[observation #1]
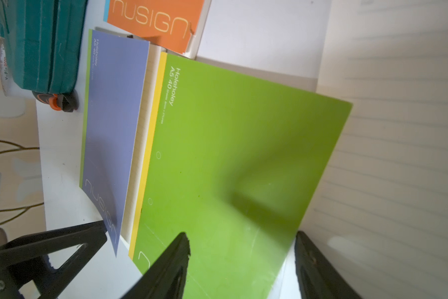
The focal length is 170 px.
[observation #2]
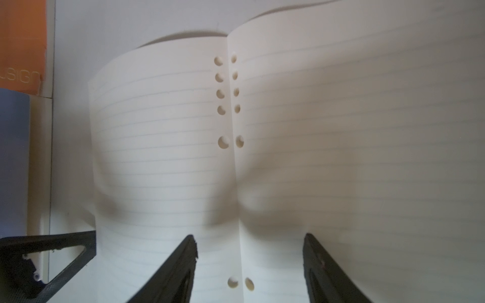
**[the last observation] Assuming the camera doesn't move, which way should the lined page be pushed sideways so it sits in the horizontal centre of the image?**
right

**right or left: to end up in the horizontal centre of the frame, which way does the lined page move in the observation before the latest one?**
left

